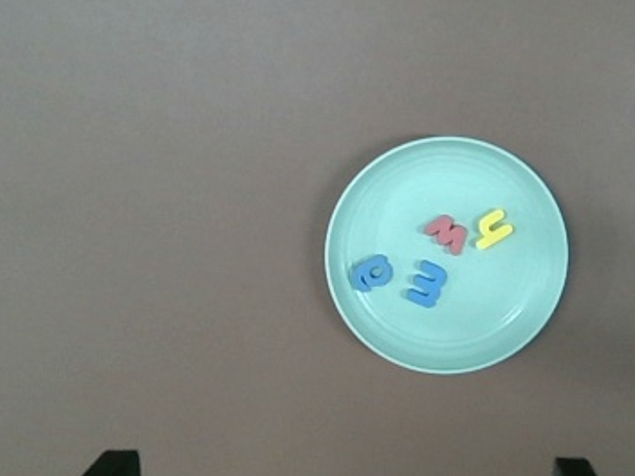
Kindly provide the distance between the spot at (98,287) and the green plate at pixel (446,327). Tell me briefly. Around 12.1 in, point to point.
So how far away from us is the green plate at pixel (446,327) in this picture? Tell me briefly. 23.5 in from the camera.
Using depth, how far is the spot at (524,164) from the spot at (545,233)? Answer in a sentence. My estimate is 2.5 in.
